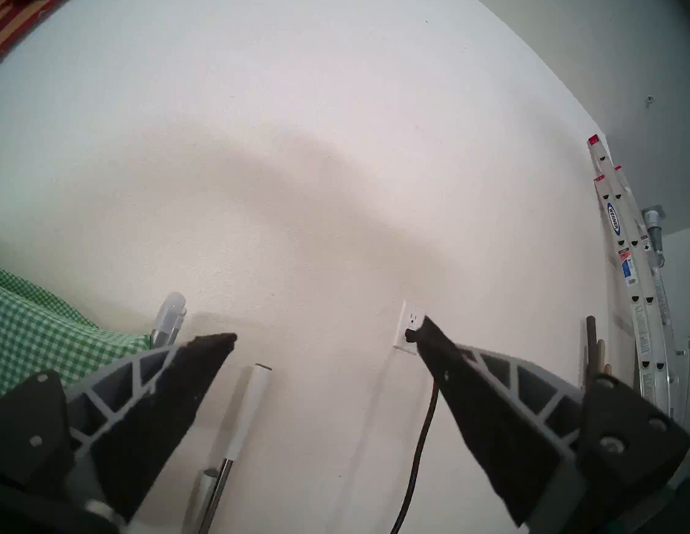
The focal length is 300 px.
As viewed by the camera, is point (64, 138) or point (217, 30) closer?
point (64, 138)

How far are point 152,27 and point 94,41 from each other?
0.457ft

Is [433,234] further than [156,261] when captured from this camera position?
Yes

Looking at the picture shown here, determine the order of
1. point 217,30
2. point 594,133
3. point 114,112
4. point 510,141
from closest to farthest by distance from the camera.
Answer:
1. point 114,112
2. point 217,30
3. point 510,141
4. point 594,133

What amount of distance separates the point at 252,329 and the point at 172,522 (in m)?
0.361

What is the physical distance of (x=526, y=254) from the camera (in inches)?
38.77

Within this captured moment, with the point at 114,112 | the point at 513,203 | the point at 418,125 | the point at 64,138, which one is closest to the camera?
the point at 64,138

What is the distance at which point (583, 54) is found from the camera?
1.467 metres

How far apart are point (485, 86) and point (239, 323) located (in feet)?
4.272

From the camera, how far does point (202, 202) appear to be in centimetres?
53.8

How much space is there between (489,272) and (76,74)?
1139 millimetres

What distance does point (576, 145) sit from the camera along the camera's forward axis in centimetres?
149.5

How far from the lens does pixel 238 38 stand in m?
0.655

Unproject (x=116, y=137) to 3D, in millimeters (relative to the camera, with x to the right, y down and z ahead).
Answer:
(-432, -247, 483)

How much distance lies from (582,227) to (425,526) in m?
1.355

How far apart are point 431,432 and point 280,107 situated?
832mm

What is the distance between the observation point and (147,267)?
18.56 inches

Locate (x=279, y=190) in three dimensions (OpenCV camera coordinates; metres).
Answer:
(-0.138, -0.162, 0.618)

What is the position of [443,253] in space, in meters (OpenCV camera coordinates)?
(0.265, -0.037, 0.800)

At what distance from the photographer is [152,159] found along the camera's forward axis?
1.668ft

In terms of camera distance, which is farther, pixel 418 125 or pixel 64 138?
pixel 418 125

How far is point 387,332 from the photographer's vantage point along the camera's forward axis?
0.666m

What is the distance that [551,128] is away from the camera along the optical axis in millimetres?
1366
